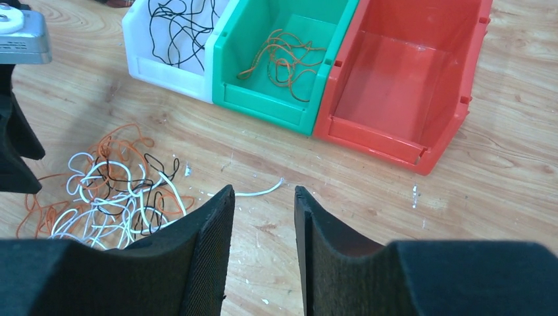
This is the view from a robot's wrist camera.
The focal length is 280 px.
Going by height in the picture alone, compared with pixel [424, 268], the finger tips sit higher.
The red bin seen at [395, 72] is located 10.6 inches from the end effector's fingertips.
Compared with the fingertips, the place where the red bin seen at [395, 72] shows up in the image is higher.
